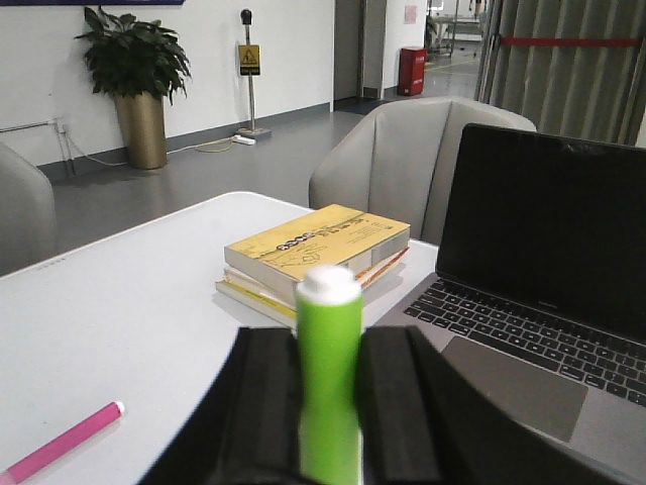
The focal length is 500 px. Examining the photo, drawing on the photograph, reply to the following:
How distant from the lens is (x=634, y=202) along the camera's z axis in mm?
534

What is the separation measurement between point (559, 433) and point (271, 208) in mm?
615

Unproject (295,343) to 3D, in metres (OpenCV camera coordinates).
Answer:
(-0.005, 0.024, 0.108)

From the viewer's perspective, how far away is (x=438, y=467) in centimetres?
7.7

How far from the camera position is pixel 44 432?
0.443 metres

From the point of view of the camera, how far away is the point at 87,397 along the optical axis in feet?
1.583

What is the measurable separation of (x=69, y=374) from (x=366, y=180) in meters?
0.732

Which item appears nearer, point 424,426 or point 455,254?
point 424,426

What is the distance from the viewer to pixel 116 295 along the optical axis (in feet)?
2.134

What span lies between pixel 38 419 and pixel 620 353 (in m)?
0.582

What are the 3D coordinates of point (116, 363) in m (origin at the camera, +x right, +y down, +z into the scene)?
(-0.215, 0.140, 0.529)

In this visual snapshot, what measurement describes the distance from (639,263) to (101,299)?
2.084ft

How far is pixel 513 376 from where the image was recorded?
49.9cm

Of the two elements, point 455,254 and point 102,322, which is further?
point 455,254

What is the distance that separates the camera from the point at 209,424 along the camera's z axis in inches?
3.22

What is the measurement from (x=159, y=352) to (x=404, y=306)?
28.9 centimetres

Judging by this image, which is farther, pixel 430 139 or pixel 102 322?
pixel 430 139

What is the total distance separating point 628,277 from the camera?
552 mm

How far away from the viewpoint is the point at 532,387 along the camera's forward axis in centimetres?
48.5

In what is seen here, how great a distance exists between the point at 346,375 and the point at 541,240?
0.555 m

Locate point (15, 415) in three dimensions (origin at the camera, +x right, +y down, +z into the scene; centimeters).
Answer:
(-28.0, 17.0, 46.1)

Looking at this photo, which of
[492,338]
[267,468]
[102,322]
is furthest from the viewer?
[102,322]

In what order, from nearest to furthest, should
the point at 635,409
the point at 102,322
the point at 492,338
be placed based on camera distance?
the point at 635,409, the point at 492,338, the point at 102,322
